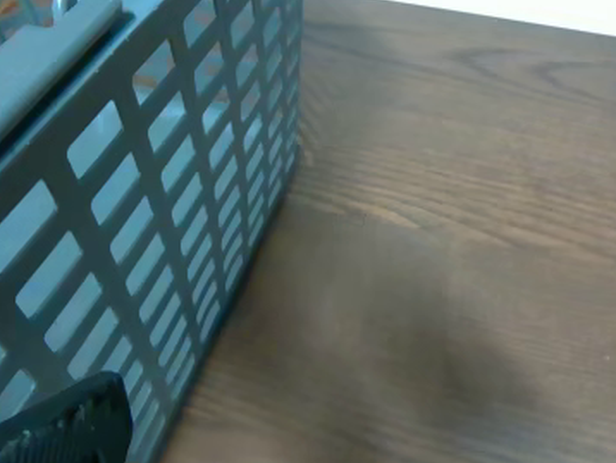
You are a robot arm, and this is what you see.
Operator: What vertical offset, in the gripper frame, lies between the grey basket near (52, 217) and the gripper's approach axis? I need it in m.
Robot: up: 0.001 m
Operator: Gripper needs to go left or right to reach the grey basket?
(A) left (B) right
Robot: A
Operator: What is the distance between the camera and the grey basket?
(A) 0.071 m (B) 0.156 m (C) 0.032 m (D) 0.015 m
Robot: B
